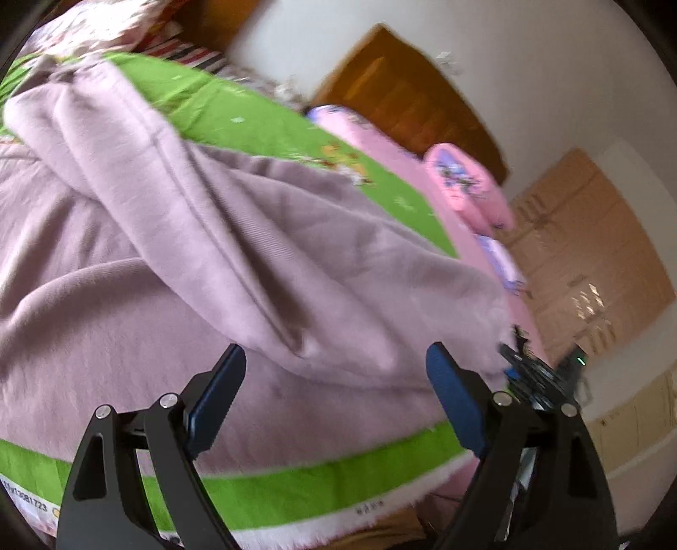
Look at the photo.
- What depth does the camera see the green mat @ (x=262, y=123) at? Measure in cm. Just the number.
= 29.9
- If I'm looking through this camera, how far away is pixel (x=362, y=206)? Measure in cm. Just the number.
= 28.2
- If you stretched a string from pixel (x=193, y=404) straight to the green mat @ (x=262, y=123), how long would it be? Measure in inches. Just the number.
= 13.6
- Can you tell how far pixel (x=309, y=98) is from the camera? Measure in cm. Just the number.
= 129.6
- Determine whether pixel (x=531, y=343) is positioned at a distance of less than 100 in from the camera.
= Yep.
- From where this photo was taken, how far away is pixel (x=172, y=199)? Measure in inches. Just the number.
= 5.1
